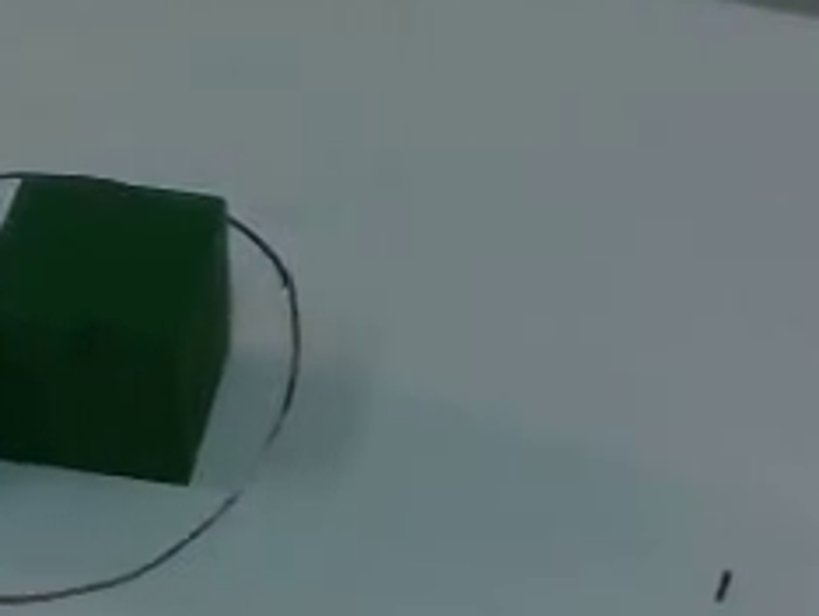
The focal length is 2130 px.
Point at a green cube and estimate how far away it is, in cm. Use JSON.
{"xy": [99, 309], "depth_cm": 46.5}
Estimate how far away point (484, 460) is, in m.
0.499
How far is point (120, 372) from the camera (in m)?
0.470
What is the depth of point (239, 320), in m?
0.535
